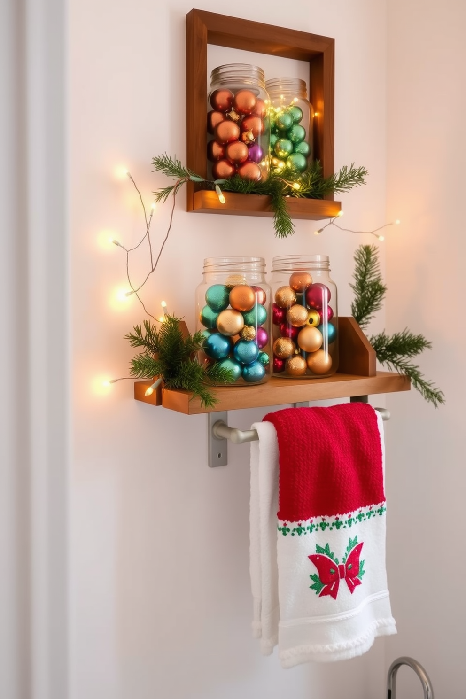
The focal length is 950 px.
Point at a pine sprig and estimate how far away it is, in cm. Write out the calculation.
Position in the image: (367, 285)
Opposite edges: (365, 327), (368, 245)
Size in pixels = √((368 - 365)² + (327 - 245)²) = 82 px
Real size ≈ 12.2 cm
Distance from the camera = focal length · real size / size in pixels = 950 · 12.2 / 82 = 141.3 cm
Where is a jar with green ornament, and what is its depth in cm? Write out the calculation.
Position in the image: (236, 317)
Opposite edges: (228, 257), (246, 384)
Size in pixels = √((246 - 228)² + (384 - 257)²) = 128 px
Real size ≈ 16.8 cm
Distance from the camera = focal length · real size / size in pixels = 950 · 16.8 / 128 = 124.7 cm
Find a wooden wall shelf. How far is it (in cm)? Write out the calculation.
Position in the image: (293, 389)
Opposite edges: (136, 399), (407, 376)
Size in pixels = √((407 - 136)² + (399 - 376)²) = 272 px
Real size ≈ 36.7 cm
Distance from the camera = focal length · real size / size in pixels = 950 · 36.7 / 272 = 128.2 cm
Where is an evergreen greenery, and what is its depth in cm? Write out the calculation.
Position in the image: (267, 187)
Opposite edges: (154, 170), (364, 182)
Size in pixels = √((364 - 154)² + (182 - 170)²) = 210 px
Real size ≈ 29.3 cm
Distance from the camera = focal length · real size / size in pixels = 950 · 29.3 / 210 = 132.5 cm
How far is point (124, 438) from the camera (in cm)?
129.1
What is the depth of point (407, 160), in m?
1.479
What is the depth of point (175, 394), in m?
1.195
